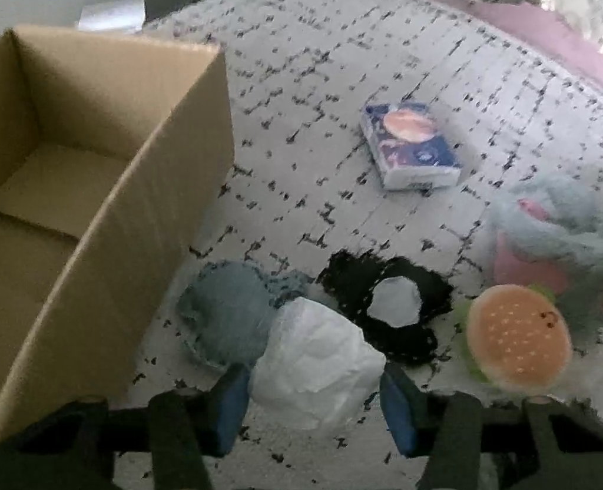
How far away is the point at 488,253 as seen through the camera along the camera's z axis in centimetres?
25.0

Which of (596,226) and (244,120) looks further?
(244,120)

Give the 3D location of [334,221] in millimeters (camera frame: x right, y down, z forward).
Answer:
(19, -14, 254)

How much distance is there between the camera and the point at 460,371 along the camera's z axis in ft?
0.643

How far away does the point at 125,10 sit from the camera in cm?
102.2

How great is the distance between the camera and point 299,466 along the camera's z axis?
0.169 metres

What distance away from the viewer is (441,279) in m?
0.214

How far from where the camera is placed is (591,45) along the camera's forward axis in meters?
0.468

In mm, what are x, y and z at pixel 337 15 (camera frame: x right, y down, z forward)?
(34, -232, 398)

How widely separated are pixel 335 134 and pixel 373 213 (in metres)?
0.073

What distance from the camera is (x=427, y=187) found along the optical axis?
0.907 ft

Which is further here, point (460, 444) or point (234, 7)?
point (234, 7)

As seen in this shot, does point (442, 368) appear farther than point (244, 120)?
No

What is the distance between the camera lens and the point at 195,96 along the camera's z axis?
0.173m

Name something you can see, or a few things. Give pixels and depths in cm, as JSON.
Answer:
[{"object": "open cardboard box", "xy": [27, 205], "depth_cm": 22.9}, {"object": "speckled bed", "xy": [527, 123], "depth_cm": 33.8}]

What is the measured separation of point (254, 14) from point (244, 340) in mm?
326

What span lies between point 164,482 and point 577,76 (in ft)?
1.760

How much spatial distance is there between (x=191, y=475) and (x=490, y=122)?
1.137 feet
